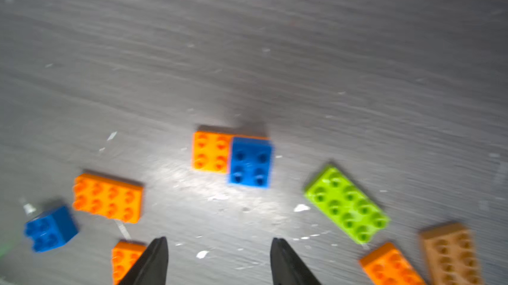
Which side of the blue brick at pixel (252, 151), left or right as the camera sees it, would you poke so that it slides farther from the orange brick at pixel (389, 270)?
(A) right
(B) left
A

Suppose the image is cut down the middle and the two halves trade places. Would the green brick at pixel (331, 192) then sit in the left-hand half?
(A) no
(B) yes
B

Pushing the green brick at pixel (331, 192) from its left side in the image, would it travel toward the middle or the edge of the photo?
(A) the middle
(B) the edge
B

Which way would a fan aimed from the orange brick at pixel (389, 270) at the blue brick at pixel (252, 151) push the air, left or right as seen by the camera?
(A) right
(B) left
B

